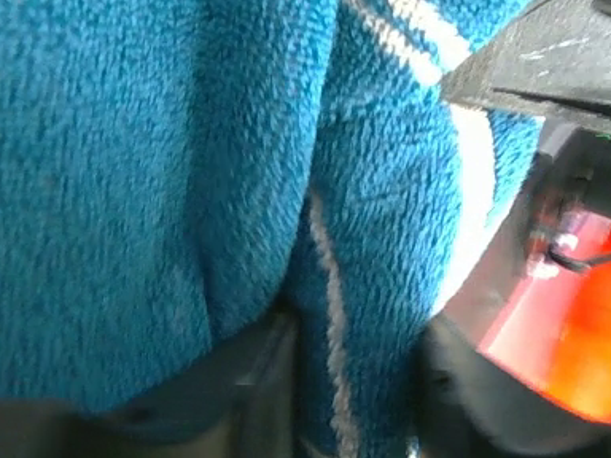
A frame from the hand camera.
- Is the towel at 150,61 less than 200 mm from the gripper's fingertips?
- Yes.
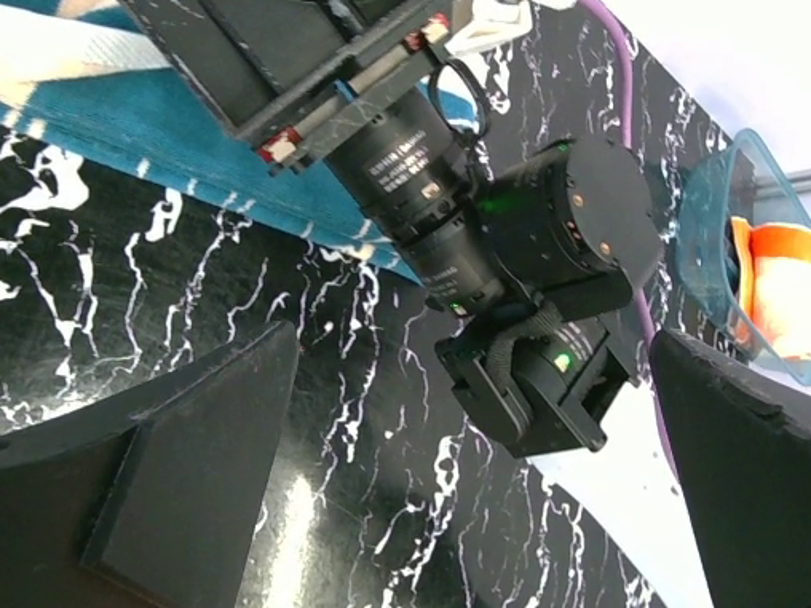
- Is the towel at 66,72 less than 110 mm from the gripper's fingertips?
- No.
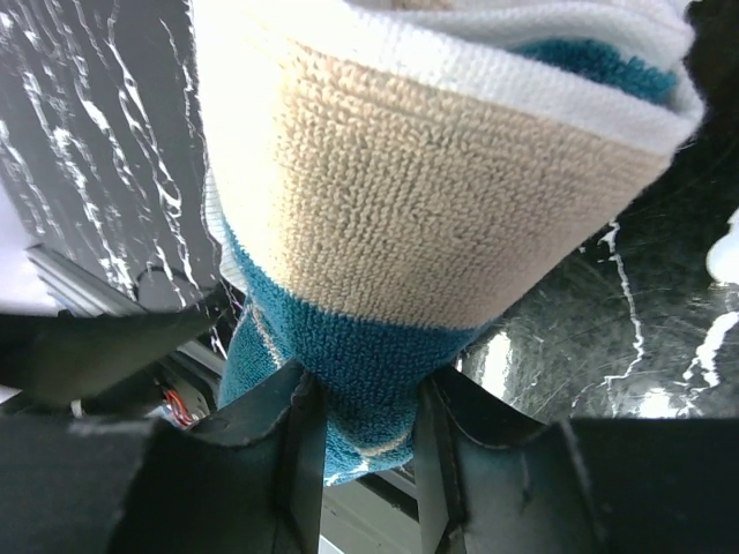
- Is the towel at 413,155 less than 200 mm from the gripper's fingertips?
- Yes.
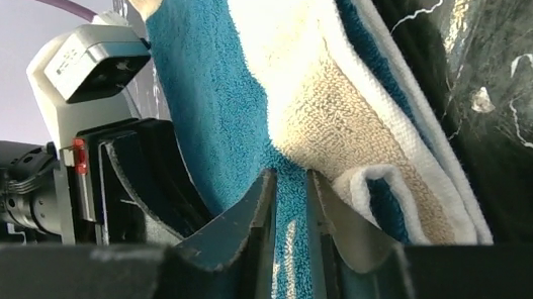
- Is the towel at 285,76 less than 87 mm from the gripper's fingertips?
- Yes.
